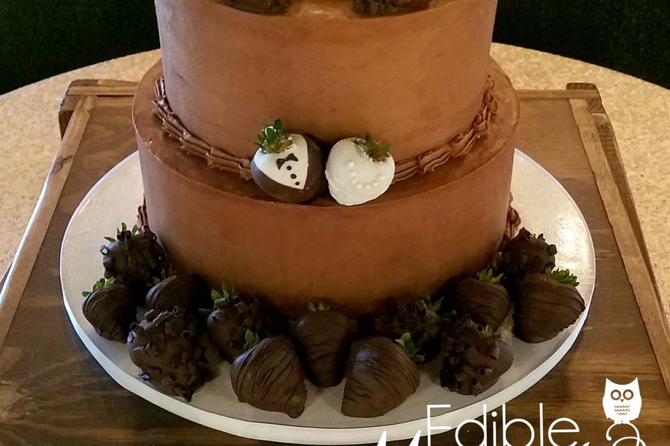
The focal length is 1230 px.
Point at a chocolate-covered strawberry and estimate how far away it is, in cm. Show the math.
Position in the image: (168, 352)
Opposite edges: (149, 311), (190, 399)
Span in the image = sqrt((190 - 149)**2 + (399 - 311)**2) = 97 px
Real span ~ 6.1 cm
Depth = focal length * real span / span in the image = 1230 * 6.1 / 97 = 77.4 cm
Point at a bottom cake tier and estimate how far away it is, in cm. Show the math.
Position in the image: (326, 228)
Opposite edges: (150, 220), (504, 223)
Span in the image = sqrt((504 - 150)**2 + (223 - 220)**2) = 354 px
Real span ~ 22.8 cm
Depth = focal length * real span / span in the image = 1230 * 22.8 / 354 = 79.2 cm
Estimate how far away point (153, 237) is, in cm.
84.0
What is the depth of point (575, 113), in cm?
107.3
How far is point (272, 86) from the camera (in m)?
0.73
